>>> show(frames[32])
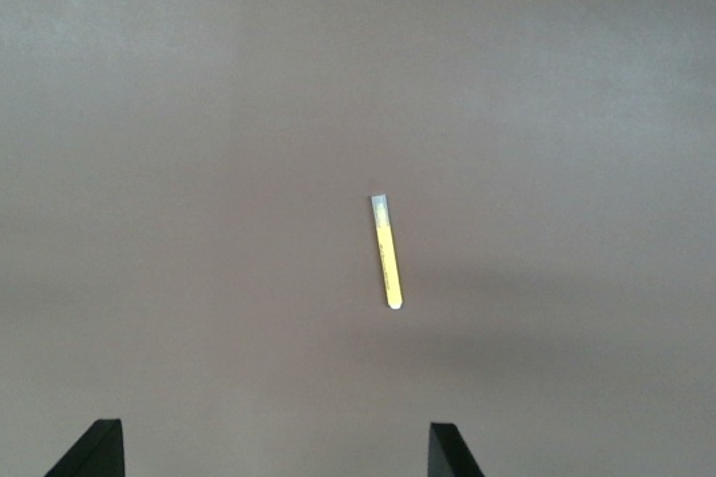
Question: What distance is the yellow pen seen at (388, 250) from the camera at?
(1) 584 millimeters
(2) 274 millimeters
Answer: (1) 584 millimeters

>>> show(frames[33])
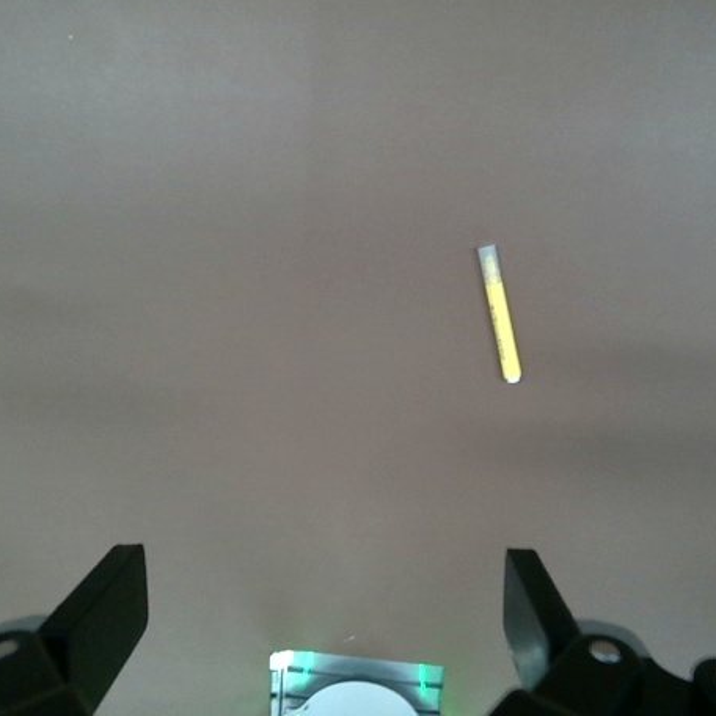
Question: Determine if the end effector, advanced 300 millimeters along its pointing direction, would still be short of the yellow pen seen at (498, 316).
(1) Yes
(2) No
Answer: (1) Yes

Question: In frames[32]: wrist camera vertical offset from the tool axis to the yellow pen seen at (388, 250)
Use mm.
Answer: up by 6 millimeters

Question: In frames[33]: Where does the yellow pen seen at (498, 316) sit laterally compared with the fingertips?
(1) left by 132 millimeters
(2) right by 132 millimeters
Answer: (2) right by 132 millimeters

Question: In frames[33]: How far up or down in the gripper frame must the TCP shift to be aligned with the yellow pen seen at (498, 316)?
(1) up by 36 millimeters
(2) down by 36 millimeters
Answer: (1) up by 36 millimeters

